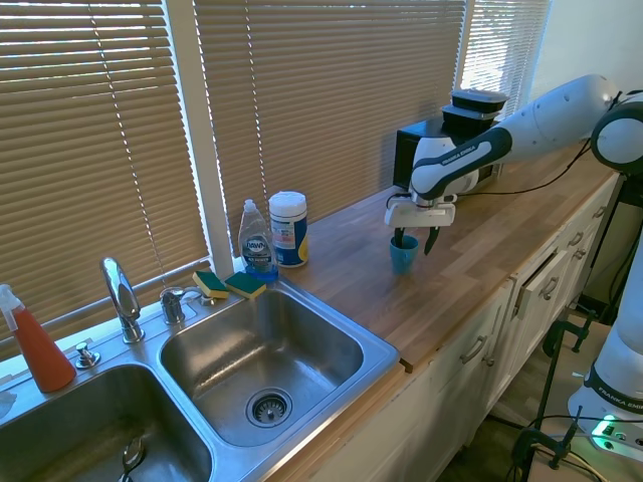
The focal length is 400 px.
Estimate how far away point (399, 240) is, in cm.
114.4
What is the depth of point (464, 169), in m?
0.848
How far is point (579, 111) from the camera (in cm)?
69.4
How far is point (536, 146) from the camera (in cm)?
76.9
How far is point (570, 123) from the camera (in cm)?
71.0
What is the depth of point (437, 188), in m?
0.909
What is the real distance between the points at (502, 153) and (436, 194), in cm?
17.3
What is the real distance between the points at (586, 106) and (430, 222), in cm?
49.8
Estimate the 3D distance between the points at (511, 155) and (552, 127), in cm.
8.5
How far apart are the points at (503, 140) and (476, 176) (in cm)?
19.4
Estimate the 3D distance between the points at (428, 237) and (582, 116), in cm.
53.7
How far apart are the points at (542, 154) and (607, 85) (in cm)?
15.2
